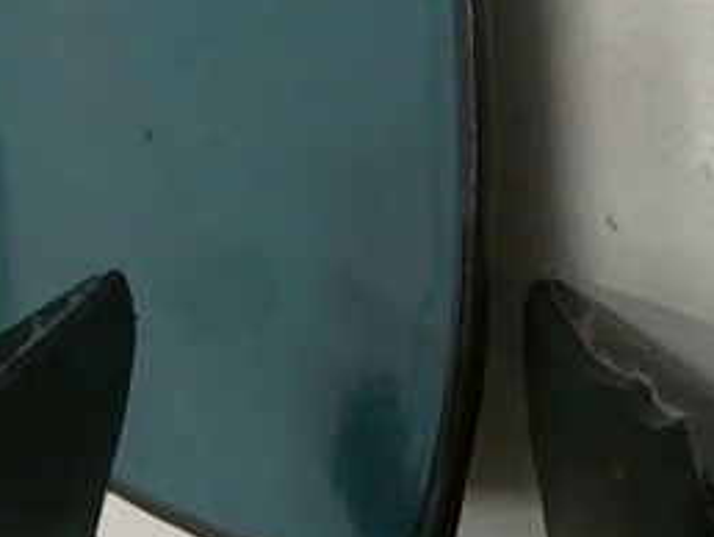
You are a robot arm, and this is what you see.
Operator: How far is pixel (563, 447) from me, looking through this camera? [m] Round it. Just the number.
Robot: 0.12
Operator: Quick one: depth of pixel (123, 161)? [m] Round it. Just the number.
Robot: 0.22
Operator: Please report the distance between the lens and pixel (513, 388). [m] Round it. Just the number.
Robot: 0.16
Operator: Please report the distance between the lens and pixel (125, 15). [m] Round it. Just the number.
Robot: 0.21
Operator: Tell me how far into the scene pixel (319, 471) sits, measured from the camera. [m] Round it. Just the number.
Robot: 0.17
